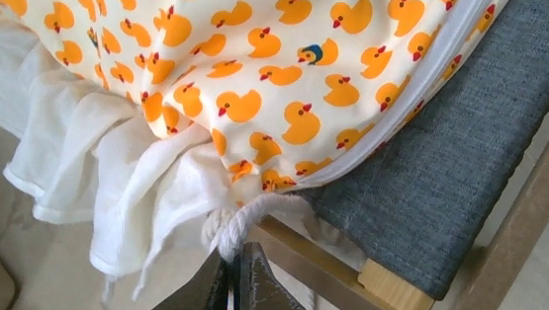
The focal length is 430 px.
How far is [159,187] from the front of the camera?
18.6 cm

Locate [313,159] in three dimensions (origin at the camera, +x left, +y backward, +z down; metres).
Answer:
(-0.015, -0.168, 0.002)

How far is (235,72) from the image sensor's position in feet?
0.560

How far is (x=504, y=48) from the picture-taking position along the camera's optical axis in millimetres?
172

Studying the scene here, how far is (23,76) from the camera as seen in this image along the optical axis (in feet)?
0.859

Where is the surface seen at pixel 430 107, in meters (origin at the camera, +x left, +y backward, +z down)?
(-0.065, -0.180, -0.020)

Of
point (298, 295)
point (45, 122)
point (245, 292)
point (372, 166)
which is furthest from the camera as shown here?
point (298, 295)

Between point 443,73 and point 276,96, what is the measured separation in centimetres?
6.6

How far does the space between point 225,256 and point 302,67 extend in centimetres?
8.4

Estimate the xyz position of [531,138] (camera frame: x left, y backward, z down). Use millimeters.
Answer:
(-98, -164, -6)

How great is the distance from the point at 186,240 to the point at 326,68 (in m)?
0.094

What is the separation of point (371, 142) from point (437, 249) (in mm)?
49

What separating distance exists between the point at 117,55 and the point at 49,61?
6.4 cm

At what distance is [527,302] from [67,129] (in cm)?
26.0

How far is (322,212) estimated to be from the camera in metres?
0.194

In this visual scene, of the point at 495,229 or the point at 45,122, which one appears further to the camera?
the point at 45,122

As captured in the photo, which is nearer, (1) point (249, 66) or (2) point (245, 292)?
(2) point (245, 292)

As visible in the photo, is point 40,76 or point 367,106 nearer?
point 367,106

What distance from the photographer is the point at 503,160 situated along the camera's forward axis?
0.535 feet

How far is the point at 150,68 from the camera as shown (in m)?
0.183

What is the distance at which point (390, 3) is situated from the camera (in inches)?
6.87

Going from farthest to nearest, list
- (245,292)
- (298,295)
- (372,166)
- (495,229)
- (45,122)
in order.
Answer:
(298,295)
(45,122)
(372,166)
(495,229)
(245,292)

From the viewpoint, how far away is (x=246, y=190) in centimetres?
17.8
